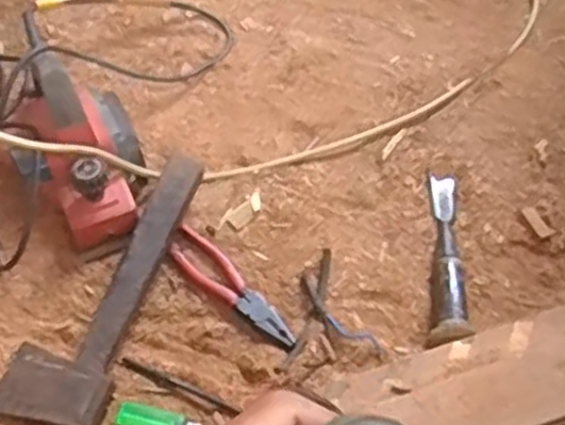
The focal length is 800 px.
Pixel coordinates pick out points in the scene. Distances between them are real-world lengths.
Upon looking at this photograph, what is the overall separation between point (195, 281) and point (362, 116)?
33.3 centimetres

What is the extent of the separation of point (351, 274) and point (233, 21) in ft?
1.489

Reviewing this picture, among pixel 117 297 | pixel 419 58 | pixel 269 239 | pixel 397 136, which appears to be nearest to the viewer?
pixel 117 297

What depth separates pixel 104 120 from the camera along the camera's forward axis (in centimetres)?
92.5

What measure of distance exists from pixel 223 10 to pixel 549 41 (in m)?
0.467

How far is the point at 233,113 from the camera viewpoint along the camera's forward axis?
1.042 meters

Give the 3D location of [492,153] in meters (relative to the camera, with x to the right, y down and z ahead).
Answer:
(0.261, -0.073, 1.020)

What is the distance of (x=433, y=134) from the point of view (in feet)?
3.372

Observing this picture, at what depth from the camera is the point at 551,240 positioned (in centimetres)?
94.2

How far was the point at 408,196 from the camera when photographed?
3.168 feet

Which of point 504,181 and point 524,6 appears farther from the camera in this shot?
point 524,6

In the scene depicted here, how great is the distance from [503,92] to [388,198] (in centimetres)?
25.1

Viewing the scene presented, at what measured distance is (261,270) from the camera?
893 millimetres

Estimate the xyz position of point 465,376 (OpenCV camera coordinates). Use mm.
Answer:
(175, 157, 785)

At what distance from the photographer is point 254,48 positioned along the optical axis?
111.4 centimetres

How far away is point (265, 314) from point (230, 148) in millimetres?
248

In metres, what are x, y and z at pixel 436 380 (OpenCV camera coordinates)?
(0.147, 0.161, 0.782)

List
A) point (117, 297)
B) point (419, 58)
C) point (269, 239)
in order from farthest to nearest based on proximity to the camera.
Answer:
1. point (419, 58)
2. point (269, 239)
3. point (117, 297)

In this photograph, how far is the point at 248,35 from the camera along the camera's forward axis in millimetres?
1131

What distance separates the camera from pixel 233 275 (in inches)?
34.79

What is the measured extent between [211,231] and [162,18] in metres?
0.391

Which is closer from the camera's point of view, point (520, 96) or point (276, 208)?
point (276, 208)

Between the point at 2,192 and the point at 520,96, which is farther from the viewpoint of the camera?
the point at 520,96
